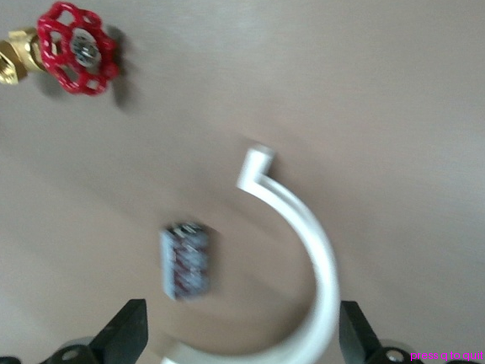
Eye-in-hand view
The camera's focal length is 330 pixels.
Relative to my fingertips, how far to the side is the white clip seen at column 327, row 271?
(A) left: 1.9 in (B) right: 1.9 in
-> B
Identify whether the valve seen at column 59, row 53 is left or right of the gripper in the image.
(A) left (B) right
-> A
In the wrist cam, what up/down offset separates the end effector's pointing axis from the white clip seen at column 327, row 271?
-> up: 0.5 in
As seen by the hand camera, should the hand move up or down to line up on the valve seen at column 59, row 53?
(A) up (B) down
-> A
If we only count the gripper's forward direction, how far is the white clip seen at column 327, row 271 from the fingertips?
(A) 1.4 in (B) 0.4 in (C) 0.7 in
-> A
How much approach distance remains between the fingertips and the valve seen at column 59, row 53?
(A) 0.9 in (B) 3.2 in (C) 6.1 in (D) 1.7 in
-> A
